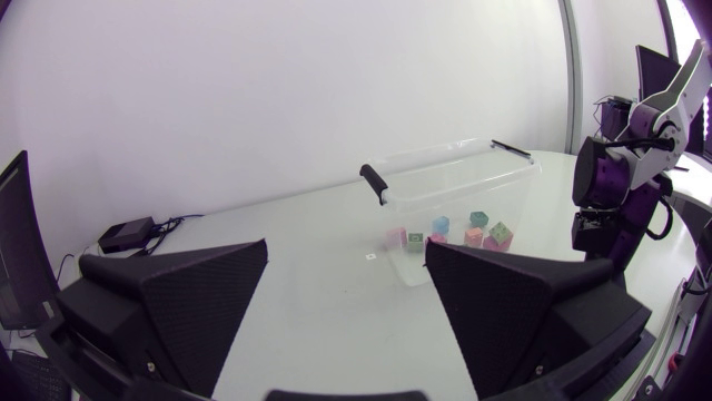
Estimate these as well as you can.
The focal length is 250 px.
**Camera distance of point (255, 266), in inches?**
3.6 inches.

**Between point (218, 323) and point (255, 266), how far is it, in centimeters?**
3.0 centimeters.

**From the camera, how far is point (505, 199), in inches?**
13.5 inches.

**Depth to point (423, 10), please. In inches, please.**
26.3 inches.

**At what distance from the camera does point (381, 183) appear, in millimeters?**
340 millimeters.

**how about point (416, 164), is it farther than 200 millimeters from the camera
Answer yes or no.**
Yes.

